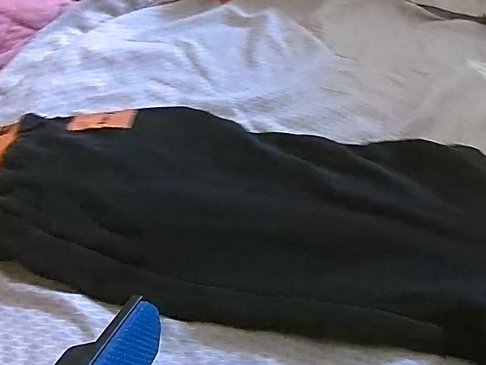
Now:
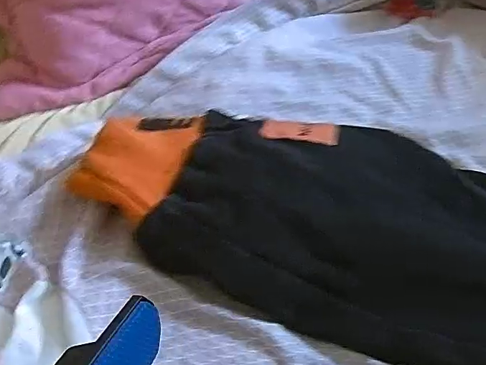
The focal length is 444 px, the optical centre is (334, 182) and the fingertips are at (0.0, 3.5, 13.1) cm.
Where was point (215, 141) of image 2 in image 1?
[23, 141]
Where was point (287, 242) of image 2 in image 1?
[80, 220]
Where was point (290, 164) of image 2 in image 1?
[86, 151]
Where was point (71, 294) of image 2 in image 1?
out of view
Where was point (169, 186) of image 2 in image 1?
out of view
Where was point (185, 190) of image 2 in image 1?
out of view
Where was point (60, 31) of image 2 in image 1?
out of view
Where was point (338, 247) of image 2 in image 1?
[126, 219]
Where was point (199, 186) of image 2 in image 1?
[8, 182]
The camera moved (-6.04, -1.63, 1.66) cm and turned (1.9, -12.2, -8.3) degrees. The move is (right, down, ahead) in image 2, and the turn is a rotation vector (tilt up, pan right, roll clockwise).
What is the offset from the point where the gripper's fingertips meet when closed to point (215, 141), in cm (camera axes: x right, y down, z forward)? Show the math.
Same point in image 1: (23, 141)
Lens distortion: too large to triangulate
Depth by eye ≈ 21.6 cm
Right of the camera ≈ -6.0 cm
Down from the camera ≈ -2.0 cm
From the fingertips = (right, down, depth) - fingertips = (-6.0, -2.0, 21.6) - (0.0, 3.5, 13.1) = (-6.0, -5.5, 8.5) cm
Between the fingers? no
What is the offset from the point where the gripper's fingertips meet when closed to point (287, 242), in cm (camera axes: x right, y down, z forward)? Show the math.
Same point in image 1: (80, 220)
Lens distortion: too large to triangulate
Depth by eye ≈ 18.9 cm
Right of the camera = (x - centre x) * depth / focal length = (287 - 334) * 18.9 / 444 = -2.0 cm
Down from the camera = (y - centre y) * depth / focal length = (242 - 182) * 18.9 / 444 = 2.6 cm
From the fingertips = (right, down, depth) - fingertips = (-2.0, 2.6, 18.9) - (0.0, 3.5, 13.1) = (-2.0, -0.9, 5.8) cm
Between the fingers? no
